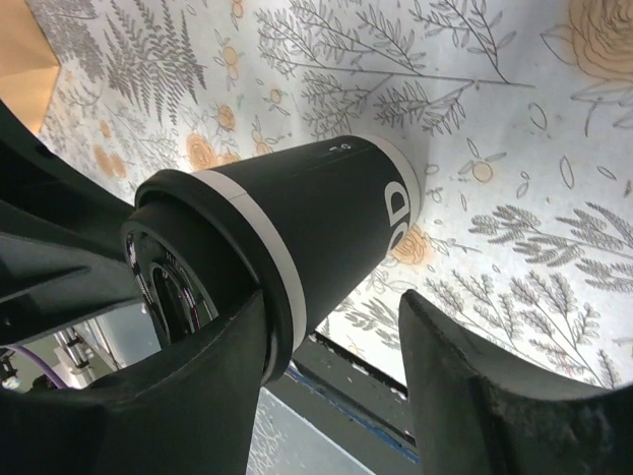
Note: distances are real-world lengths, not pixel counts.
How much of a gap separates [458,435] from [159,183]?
12.5 centimetres

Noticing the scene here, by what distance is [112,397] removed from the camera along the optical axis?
60mm

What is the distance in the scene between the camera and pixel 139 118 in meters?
0.396

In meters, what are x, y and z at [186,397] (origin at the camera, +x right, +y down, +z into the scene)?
(-0.021, 0.026, 0.072)

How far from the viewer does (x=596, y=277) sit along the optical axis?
0.579ft

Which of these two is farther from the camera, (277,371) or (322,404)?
(322,404)

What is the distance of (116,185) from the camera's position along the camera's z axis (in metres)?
0.510

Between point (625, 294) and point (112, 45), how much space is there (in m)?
0.403

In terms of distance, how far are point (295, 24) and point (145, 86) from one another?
0.187m

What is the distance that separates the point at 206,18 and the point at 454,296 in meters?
0.224

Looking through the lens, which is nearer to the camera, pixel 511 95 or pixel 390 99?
pixel 511 95

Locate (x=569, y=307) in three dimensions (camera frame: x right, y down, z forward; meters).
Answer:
(0.113, 0.031, 0.191)

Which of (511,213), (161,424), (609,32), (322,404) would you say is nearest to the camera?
(161,424)

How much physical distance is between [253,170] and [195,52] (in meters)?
0.170

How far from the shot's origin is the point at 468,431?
2.75 inches

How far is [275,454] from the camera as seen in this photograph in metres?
0.535

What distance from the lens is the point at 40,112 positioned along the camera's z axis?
0.557m

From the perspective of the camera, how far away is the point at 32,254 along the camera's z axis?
0.187 m

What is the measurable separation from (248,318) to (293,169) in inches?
2.98

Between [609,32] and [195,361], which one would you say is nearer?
[195,361]

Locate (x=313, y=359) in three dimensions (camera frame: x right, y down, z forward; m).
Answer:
(-0.002, 0.103, 0.370)

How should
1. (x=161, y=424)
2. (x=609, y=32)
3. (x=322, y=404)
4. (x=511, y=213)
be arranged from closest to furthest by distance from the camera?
1. (x=161, y=424)
2. (x=609, y=32)
3. (x=511, y=213)
4. (x=322, y=404)

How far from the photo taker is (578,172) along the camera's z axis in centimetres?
16.5
